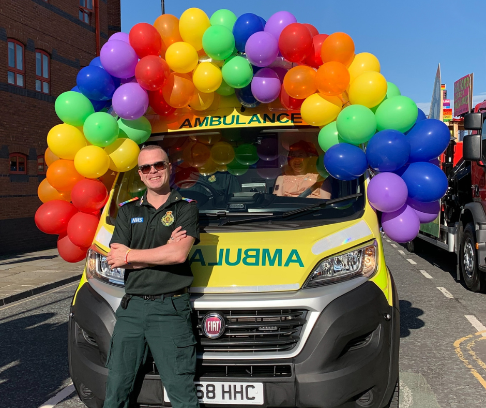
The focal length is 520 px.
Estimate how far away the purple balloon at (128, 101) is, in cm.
401.6
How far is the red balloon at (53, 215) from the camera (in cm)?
430.1
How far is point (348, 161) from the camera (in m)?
3.697
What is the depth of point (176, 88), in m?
4.145
